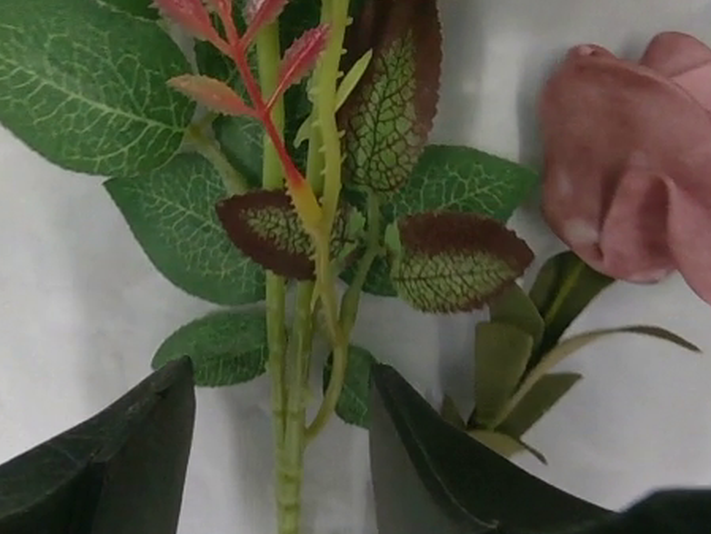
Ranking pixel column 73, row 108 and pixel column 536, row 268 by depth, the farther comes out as pixel column 536, row 268.
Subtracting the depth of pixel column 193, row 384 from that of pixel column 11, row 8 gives -0.053 m.
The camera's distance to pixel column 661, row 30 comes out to 0.134 m.
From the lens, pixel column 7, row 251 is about 0.148 m away.
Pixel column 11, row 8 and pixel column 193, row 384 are 0.086 m apart.
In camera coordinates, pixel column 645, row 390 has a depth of 0.166 m.
